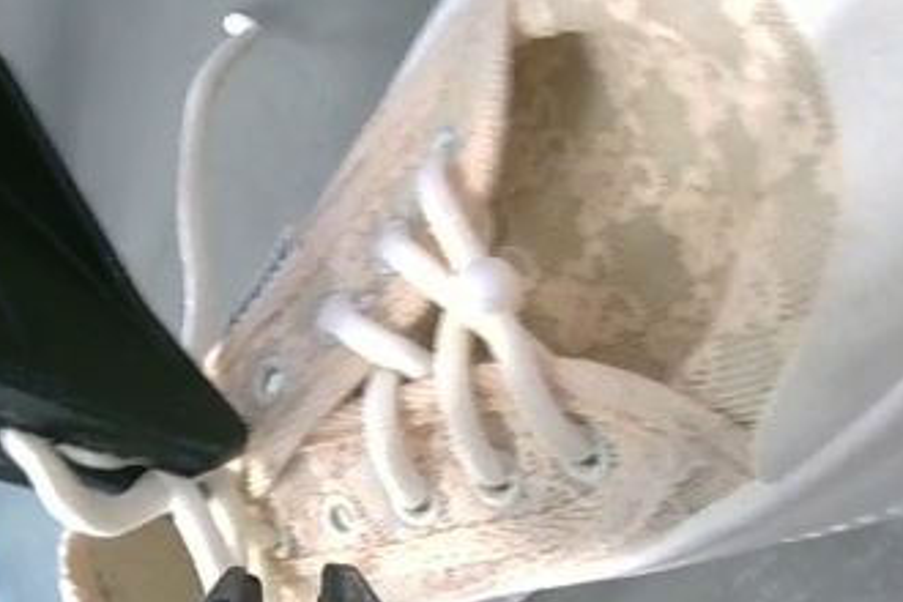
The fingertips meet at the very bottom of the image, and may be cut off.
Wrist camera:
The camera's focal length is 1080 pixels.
The shoe seen at [759, 214] sits 7.6 centimetres from the gripper's fingertips.
